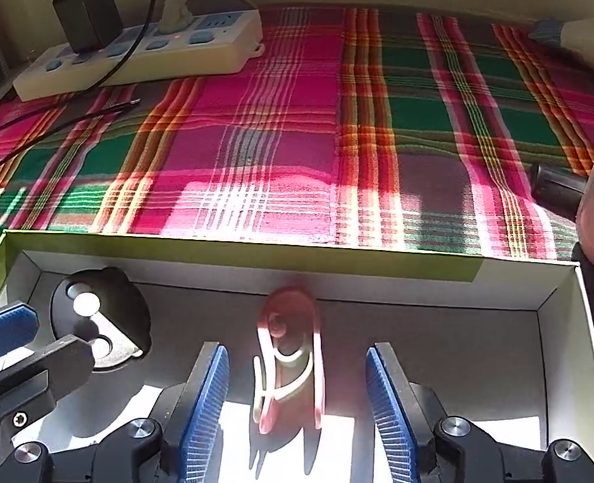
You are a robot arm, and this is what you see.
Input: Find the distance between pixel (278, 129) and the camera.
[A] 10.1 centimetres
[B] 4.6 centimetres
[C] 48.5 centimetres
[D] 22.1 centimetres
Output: D
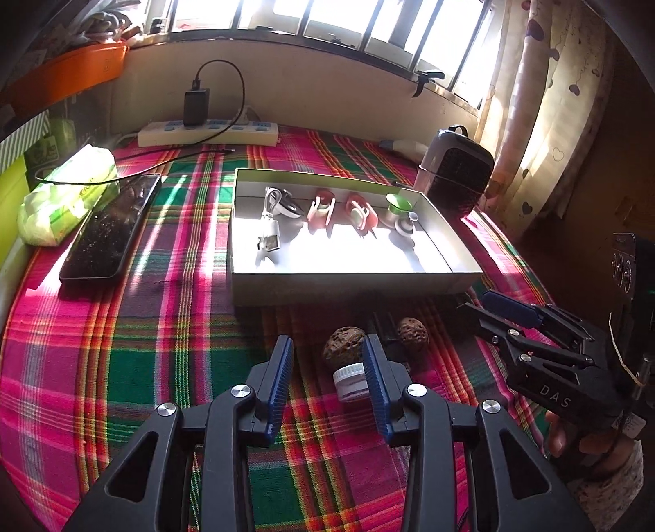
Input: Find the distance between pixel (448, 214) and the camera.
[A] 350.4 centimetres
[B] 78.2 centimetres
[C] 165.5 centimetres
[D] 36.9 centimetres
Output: D
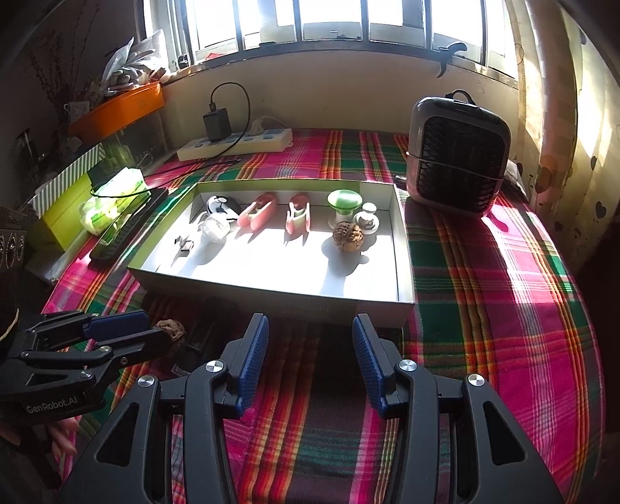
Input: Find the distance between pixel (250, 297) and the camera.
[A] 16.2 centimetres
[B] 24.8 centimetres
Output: A
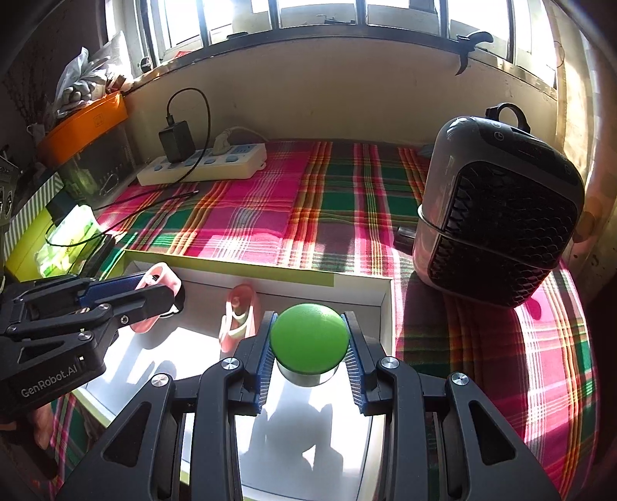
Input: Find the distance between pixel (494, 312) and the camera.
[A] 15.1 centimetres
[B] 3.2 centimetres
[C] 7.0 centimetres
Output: A
